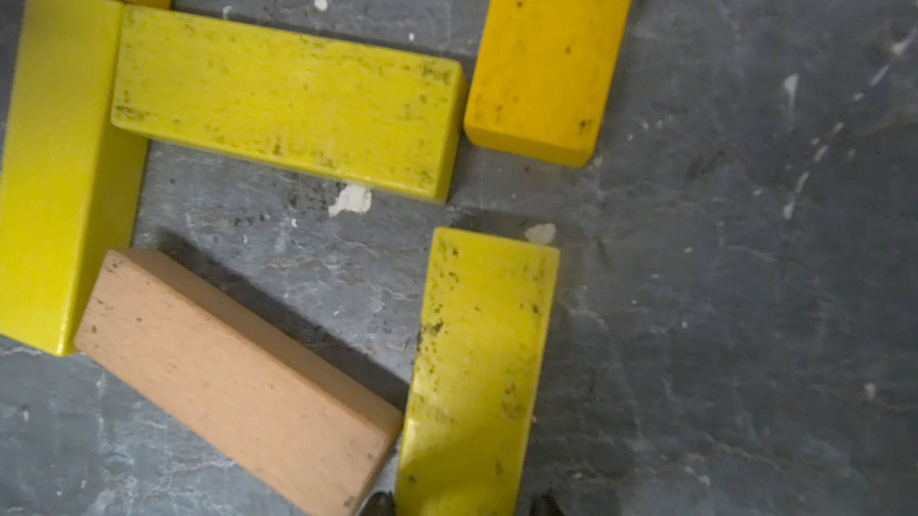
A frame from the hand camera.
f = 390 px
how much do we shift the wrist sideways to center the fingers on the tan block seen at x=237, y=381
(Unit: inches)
Left: 2.3 inches.

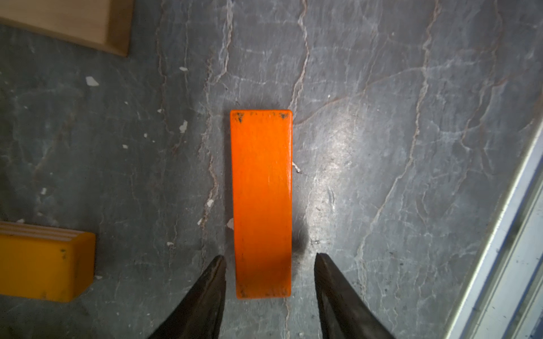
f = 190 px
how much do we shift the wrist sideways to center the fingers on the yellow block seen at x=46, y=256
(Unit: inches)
Left: 4.1 inches.

